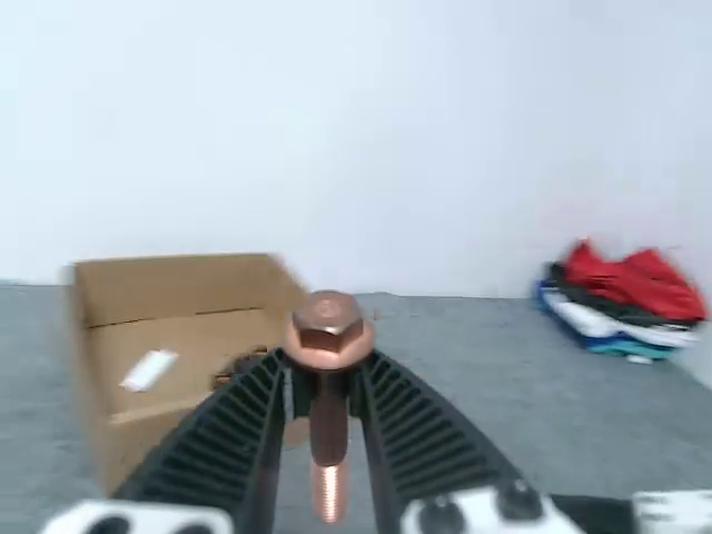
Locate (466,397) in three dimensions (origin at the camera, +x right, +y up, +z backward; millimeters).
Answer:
(111, -129, -499)

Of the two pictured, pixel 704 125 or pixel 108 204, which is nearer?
pixel 108 204

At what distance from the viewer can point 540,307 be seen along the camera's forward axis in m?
0.746

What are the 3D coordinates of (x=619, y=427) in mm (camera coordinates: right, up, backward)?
(275, -167, -524)

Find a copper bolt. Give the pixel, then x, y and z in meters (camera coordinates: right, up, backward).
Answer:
[325,384], at (-0.007, -0.028, -0.119)

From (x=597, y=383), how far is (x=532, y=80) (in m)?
0.363

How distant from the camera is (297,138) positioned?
20.38 inches

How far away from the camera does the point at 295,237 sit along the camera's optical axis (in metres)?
0.571

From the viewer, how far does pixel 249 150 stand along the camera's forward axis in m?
0.505

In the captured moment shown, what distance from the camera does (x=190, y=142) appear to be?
47.9 cm

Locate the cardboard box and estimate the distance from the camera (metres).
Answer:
(179, 279), 0.470 metres

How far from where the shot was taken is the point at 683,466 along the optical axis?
1.617 ft

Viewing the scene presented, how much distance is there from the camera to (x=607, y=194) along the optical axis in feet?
2.391

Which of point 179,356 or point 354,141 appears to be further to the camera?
point 354,141

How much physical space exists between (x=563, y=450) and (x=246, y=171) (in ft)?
1.337

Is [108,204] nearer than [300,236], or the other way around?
[108,204]

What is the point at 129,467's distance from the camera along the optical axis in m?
0.304

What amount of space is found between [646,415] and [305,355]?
57.3 cm

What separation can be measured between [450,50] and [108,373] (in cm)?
45.1
